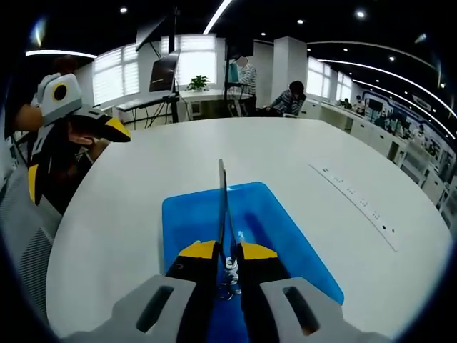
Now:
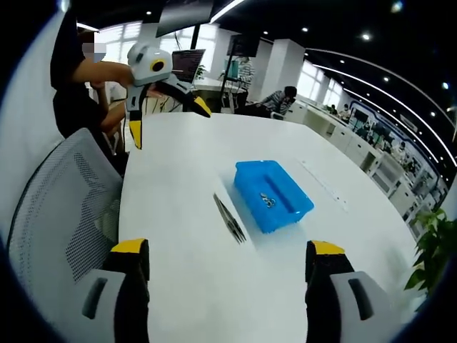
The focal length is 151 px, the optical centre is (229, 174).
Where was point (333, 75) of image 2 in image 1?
[340, 67]
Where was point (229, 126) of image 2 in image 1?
[214, 133]
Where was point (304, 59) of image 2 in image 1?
[308, 56]
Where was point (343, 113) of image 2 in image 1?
[358, 106]
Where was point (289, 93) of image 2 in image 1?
[296, 89]
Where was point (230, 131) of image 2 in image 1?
[212, 138]
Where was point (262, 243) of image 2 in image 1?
out of view
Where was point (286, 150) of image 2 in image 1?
[297, 154]
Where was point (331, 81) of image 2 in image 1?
[339, 74]
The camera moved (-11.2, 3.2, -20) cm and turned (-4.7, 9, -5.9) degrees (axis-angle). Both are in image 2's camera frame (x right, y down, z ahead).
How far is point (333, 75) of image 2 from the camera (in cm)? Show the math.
Match in image 1: (340, 67)
Lens distortion: too large to triangulate
Depth by eye ≈ 406.9 cm
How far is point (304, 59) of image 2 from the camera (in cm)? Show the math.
Match in image 1: (308, 56)
Lens distortion: too large to triangulate
Depth by eye ≈ 360.3 cm
